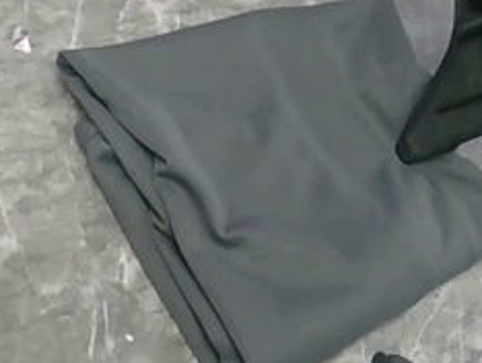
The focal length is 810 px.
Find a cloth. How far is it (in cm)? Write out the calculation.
Position in the image: (235, 137)
Endpoints: (205, 25), (377, 326)
Span in pixels = √((377 − 205)² + (326 − 25)²) = 347 px
Actual span ≈ 19.3 cm
Depth = focal length × actual span / span in pixels = 810 × 19.3 / 347 = 45.1 cm
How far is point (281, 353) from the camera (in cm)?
37.7
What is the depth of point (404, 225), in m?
0.455
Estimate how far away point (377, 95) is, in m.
0.509
